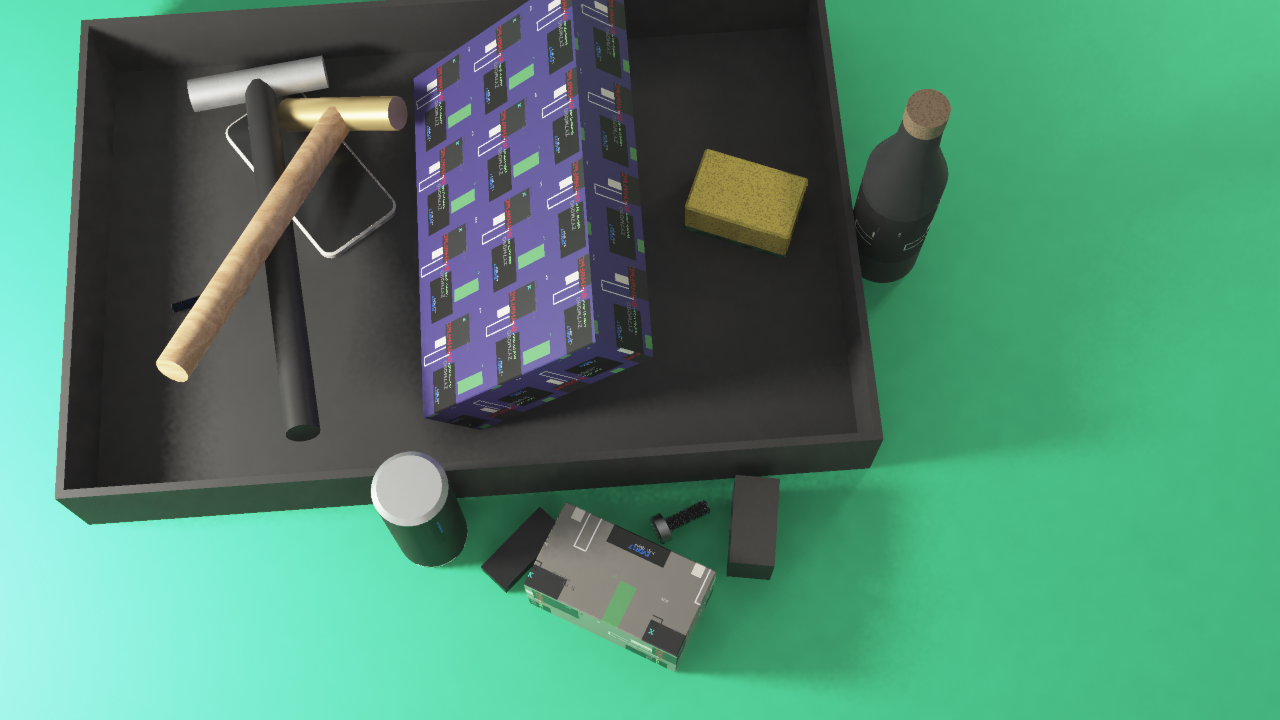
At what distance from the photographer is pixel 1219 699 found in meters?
1.160

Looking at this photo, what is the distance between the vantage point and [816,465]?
47.38 inches

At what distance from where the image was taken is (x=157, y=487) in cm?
114.1

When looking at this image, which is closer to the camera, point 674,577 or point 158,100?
point 674,577

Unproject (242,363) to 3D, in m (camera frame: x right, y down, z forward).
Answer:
(-0.314, 0.003, 1.250)

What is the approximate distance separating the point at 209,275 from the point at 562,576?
39.7 cm

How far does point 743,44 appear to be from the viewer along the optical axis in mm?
1350

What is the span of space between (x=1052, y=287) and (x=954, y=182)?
0.119m

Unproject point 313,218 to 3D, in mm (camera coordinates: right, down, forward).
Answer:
(-265, -115, 1285)

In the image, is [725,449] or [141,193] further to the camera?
[141,193]

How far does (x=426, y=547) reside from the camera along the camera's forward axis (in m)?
1.133

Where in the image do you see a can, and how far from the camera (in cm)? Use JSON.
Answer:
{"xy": [420, 509], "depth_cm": 107.4}

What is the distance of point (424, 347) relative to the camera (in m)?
1.210

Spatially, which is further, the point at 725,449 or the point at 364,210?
the point at 364,210

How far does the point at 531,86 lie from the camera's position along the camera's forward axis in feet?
3.862

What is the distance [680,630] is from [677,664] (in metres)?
0.053

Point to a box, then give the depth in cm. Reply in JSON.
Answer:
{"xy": [620, 586], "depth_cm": 112.2}

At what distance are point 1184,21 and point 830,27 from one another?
304 mm

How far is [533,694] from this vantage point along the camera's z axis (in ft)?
3.816
